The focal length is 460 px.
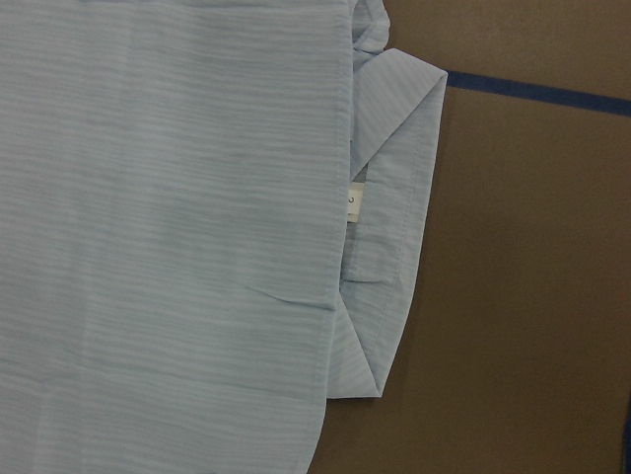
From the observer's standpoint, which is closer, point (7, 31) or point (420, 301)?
point (420, 301)

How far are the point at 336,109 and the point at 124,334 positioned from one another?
0.637 feet

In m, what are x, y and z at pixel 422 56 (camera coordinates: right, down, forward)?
(0.067, -0.113, 0.288)

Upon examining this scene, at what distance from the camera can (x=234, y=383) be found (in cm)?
28.0

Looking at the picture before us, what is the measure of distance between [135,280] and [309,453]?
15.2 cm

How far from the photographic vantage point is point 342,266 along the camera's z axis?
0.930ft

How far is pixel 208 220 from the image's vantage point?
28.9 cm

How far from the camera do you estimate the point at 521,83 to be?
283mm

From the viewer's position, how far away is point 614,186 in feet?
0.904

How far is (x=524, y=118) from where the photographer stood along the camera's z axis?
0.924 ft

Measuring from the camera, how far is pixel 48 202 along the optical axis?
29.7 centimetres

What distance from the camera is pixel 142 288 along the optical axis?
0.288 metres

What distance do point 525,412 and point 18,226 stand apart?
0.339 metres

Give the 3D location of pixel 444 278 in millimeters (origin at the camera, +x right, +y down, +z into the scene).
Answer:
(78, 26, 279)

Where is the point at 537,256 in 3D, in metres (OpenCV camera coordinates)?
(0.134, 0.012, 0.276)

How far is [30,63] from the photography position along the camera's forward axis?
304 mm

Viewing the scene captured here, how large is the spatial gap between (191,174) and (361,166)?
0.354ft

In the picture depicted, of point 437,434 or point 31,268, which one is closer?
point 437,434

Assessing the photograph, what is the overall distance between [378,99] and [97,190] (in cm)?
18.9

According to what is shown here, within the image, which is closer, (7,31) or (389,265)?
(389,265)

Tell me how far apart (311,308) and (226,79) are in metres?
0.155
